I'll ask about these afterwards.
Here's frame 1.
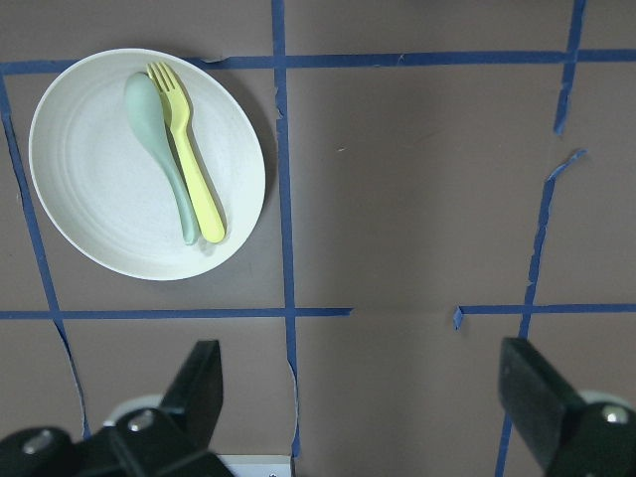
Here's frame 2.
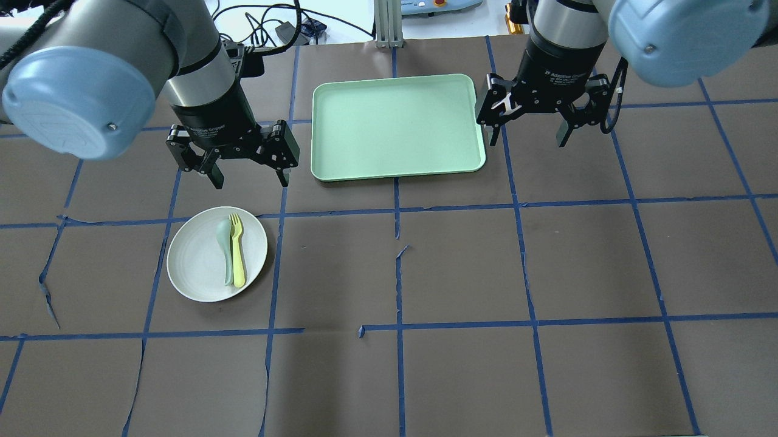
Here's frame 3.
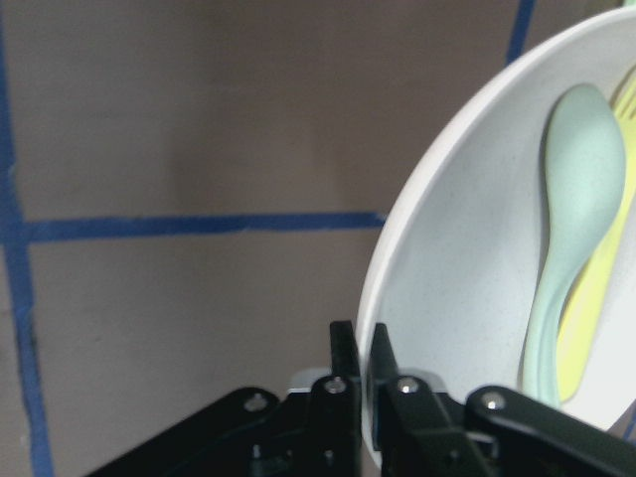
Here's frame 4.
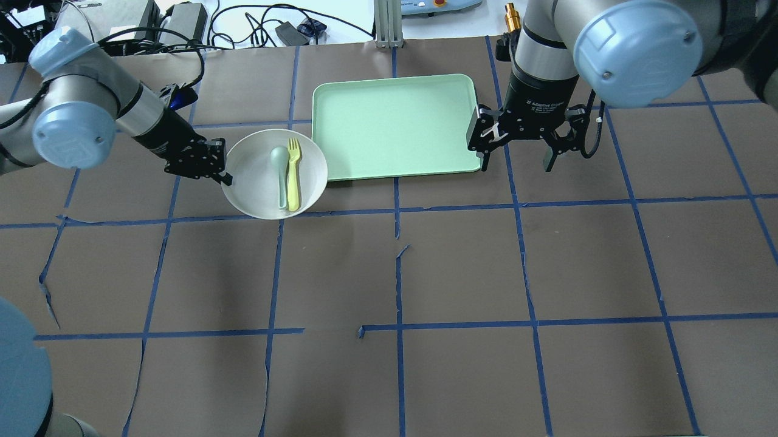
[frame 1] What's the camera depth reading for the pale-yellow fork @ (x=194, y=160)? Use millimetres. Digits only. 406
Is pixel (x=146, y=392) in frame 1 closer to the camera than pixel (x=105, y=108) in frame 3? no
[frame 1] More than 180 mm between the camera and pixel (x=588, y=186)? yes
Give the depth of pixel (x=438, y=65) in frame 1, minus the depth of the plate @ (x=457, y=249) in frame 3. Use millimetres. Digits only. 206
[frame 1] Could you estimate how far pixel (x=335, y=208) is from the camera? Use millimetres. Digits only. 432
